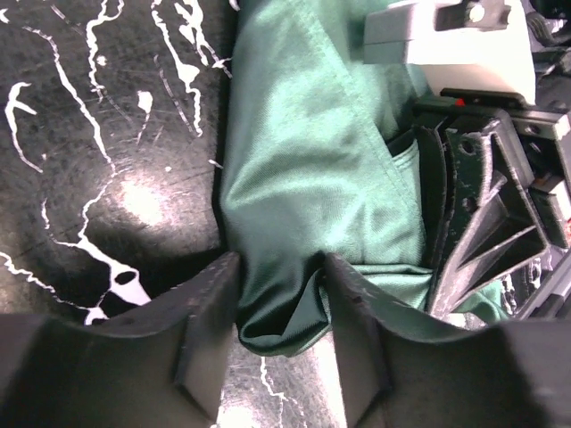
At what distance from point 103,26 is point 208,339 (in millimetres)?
111

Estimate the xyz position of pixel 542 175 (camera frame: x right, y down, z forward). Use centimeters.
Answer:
(12.8, -2.1, 17.2)

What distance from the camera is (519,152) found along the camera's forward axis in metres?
0.16

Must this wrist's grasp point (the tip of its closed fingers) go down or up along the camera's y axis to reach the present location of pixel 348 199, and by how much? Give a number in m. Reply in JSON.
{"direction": "up", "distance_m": 0.028}

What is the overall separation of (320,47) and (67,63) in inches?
3.74

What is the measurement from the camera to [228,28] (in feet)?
0.48

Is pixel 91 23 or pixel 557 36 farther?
pixel 557 36

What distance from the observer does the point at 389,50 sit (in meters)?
0.15

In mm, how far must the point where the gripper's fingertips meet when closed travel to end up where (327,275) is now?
20

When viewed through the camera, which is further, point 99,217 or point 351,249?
point 351,249

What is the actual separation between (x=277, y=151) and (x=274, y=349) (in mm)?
85

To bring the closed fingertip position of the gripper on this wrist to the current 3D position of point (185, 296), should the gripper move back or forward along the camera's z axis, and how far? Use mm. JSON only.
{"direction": "back", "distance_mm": 55}

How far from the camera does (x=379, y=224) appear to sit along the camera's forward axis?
0.593 feet

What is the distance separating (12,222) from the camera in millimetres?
108

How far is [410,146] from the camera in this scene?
0.644 feet

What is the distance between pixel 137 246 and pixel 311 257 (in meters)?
0.07

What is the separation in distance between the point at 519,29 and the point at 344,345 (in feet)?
0.47

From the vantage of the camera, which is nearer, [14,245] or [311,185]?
[14,245]

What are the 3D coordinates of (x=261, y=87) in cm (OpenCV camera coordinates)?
(-1.0, -5.2, 13.8)

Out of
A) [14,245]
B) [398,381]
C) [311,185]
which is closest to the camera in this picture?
[398,381]

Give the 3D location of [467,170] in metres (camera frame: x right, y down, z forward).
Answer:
(0.091, -0.023, 0.174)

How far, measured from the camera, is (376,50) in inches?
6.35

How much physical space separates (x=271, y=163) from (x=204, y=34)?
0.194 ft

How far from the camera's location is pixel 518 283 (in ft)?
1.08

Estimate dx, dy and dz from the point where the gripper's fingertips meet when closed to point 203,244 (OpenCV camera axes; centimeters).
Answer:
(-3.3, -0.8, -0.4)

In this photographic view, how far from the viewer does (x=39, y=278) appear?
4.44 inches

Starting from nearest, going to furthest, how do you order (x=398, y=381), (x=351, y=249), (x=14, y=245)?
(x=398, y=381) < (x=14, y=245) < (x=351, y=249)
